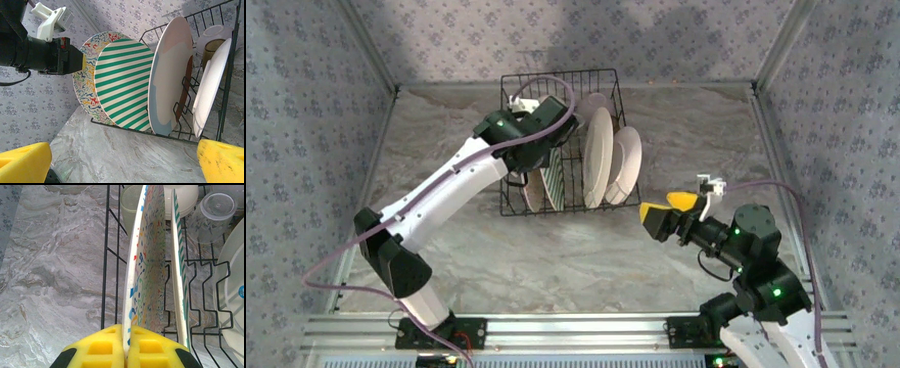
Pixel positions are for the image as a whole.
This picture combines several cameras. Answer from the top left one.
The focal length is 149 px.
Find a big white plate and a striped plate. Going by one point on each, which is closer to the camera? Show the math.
Big white plate: at (169, 76), depth ≈ 29.5 cm
Striped plate: at (122, 84), depth ≈ 37.6 cm
Compare the depths: 29.5 < 37.6
Closer: big white plate
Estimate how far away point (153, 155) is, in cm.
38.0
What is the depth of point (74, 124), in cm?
71.8
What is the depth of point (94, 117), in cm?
36.1
